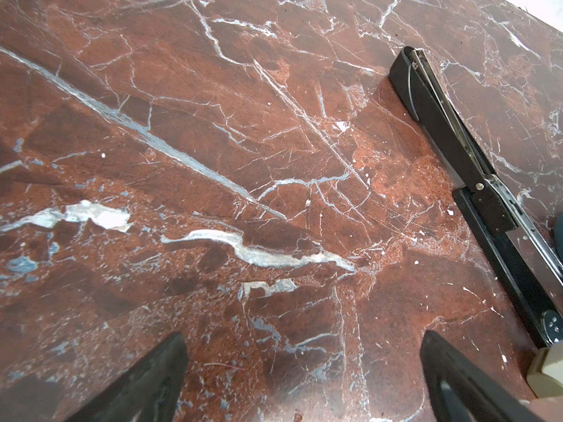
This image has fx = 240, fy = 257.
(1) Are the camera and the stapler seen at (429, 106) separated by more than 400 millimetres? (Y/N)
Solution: N
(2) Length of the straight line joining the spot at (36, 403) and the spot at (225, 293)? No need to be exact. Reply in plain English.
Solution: roughly 88 millimetres
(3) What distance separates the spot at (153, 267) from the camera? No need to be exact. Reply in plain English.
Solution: The depth is 143 millimetres.
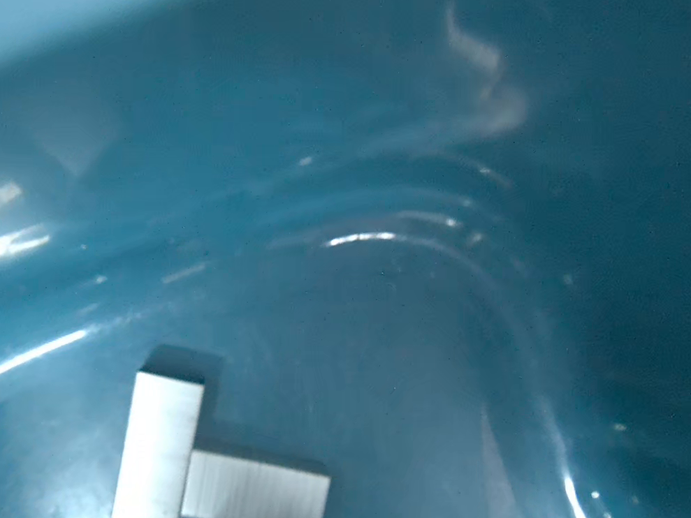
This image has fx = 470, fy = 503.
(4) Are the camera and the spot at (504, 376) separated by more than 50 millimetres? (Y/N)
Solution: Y
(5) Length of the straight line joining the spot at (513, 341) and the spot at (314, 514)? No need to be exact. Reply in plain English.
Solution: roughly 49 millimetres
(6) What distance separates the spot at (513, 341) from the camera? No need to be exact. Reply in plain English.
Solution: The depth is 95 millimetres.
